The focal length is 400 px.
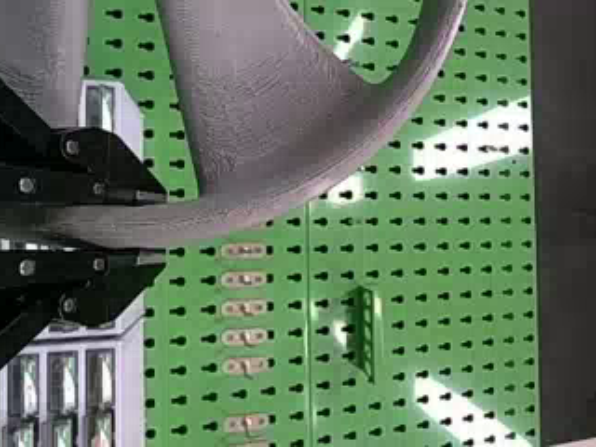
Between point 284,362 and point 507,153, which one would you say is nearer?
point 284,362

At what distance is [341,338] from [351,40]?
1.804ft

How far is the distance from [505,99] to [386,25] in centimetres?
29.0

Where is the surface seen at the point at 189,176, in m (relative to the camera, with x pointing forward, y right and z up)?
(0.687, -0.180, 0.079)

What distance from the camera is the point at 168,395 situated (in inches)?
26.33

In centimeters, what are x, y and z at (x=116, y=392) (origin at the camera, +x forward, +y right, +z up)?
(51.2, -22.5, -21.0)

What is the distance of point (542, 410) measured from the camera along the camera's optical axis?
33.40 inches

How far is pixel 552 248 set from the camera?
2.884 feet

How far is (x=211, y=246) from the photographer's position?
2.266 ft

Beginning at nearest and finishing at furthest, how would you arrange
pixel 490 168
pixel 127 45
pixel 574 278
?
pixel 127 45 → pixel 490 168 → pixel 574 278

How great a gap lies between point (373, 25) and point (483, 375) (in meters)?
0.71

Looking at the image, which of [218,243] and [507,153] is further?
[507,153]

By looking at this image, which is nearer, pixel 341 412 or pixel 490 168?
pixel 341 412

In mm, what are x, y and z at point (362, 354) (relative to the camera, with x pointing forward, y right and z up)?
(699, 114, -231)

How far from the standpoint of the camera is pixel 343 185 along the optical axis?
736 mm

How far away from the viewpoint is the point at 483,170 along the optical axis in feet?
2.58

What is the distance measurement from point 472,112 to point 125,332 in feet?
2.38

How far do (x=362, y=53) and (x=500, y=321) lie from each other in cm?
59.0

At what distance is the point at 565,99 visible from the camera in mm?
892

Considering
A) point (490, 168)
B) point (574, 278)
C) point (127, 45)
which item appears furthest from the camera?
point (574, 278)

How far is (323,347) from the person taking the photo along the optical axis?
28.13 inches

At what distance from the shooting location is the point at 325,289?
2.359 ft

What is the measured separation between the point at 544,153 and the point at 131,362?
3.034 feet
